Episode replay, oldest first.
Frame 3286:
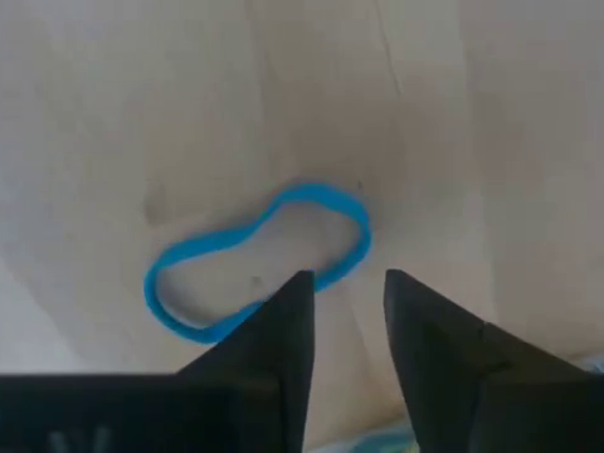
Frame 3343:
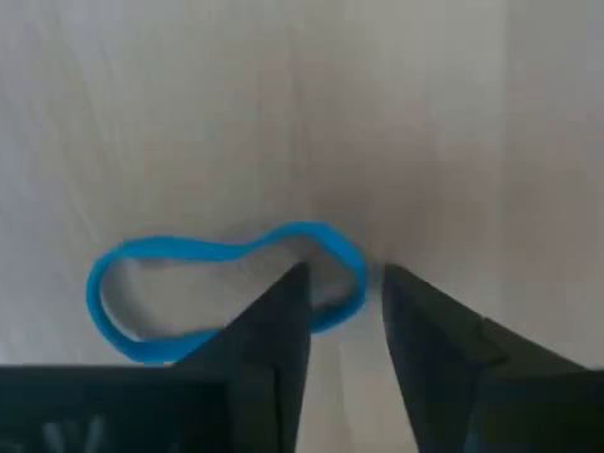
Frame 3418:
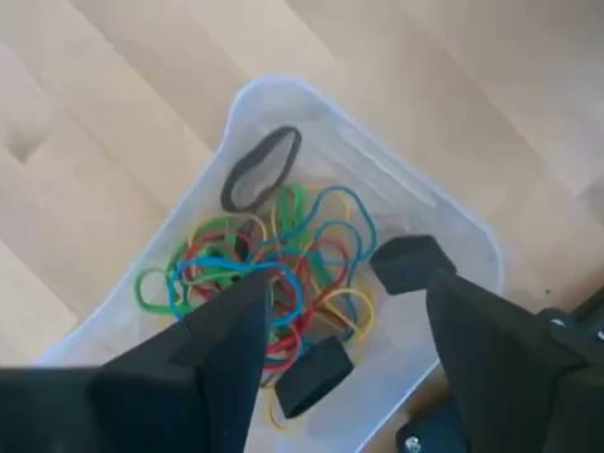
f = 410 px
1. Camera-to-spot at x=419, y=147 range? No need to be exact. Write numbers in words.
Twenty-four centimetres.
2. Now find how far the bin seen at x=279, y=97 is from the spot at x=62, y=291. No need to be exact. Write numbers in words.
Eighteen centimetres.
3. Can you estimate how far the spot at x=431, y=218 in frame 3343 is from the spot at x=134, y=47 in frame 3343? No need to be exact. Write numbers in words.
Eight centimetres.
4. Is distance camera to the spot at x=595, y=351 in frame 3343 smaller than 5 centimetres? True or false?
False.
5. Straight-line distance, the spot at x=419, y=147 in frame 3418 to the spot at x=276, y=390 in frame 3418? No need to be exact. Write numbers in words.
Seventeen centimetres.
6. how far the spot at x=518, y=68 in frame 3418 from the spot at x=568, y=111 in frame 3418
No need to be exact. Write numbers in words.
Four centimetres.
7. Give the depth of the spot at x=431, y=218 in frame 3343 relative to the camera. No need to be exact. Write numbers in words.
Ten centimetres.
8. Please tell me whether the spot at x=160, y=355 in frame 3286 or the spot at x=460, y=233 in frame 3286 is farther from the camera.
The spot at x=160, y=355 in frame 3286.
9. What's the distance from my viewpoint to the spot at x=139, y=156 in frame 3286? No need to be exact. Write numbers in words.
Ten centimetres.
